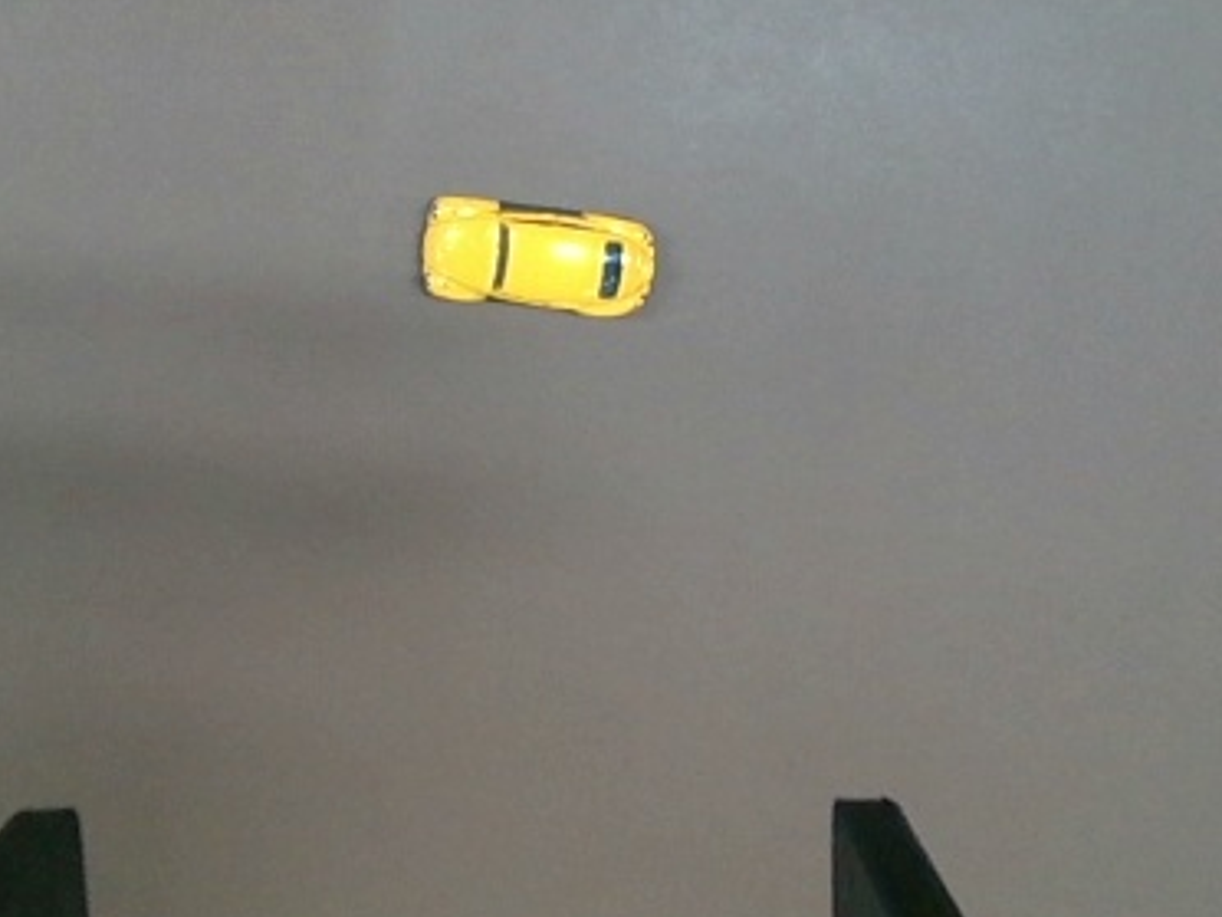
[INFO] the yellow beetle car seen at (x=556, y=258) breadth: 4.2 cm.
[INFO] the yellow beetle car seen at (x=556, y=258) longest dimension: 10.4 cm.
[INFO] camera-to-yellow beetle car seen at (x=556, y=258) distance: 55.7 cm.
